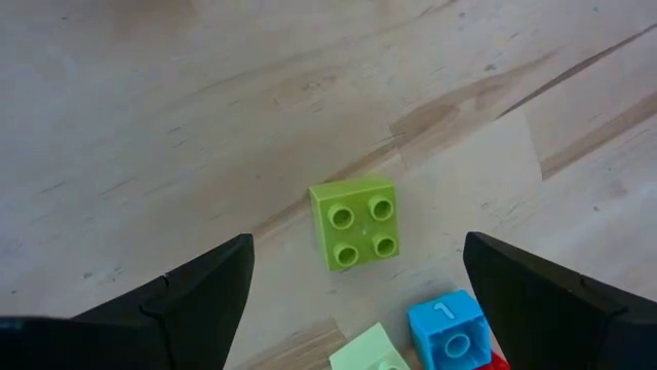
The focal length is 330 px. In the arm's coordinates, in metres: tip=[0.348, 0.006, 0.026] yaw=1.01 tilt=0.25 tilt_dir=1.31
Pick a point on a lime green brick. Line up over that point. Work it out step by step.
Lime green brick: at (354, 222)
Spot straight below the gripper: (346, 224)
Offset right in the picture ≈ 0.004 m
Offset up in the picture ≈ 0.000 m
Picture right, in the arm's axes = (cos(yaw), sin(yaw)) = (cos(1.01), sin(1.01)) = (0.532, 0.847)
Picture up, in the arm's axes = (-sin(yaw), cos(yaw)) = (-0.847, 0.532)
Move = offset right × picture right + offset up × picture up = 0.004 × (0.532, 0.847) + 0.000 × (-0.847, 0.532) = (0.002, 0.003) m
Goal = tip + move = (0.348, 0.006) + (0.002, 0.003) = (0.350, 0.009) m
Length of the move = √(0.002² + 0.003²) = 0.004 m
Lined up already (within 0.02 m)? 0.004 < 0.02, so yes
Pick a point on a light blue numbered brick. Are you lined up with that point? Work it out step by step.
Light blue numbered brick: at (452, 328)
Spot straight below the gripper: (346, 224)
Offset right in the picture ≈ 0.052 m
Offset up in the picture ≈ -0.058 m
Picture right, in the arm's axes = (cos(yaw), sin(yaw)) = (cos(1.01), sin(1.01)) = (0.532, 0.847)
Picture up, in the arm's axes = (-sin(yaw), cos(yaw)) = (-0.847, 0.532)
Move = offset right × picture right + offset up × picture up = 0.052 × (0.532, 0.847) + (-0.058) × (-0.847, 0.532) = (0.077, 0.013) m
Goal = tip + move = (0.348, 0.006) + (0.077, 0.013) = (0.425, 0.019) m
Length of the move = √(0.077² + 0.013²) = 0.078 m
Lined up (within 0.02 m)? 0.078 ≥ 0.02, so no
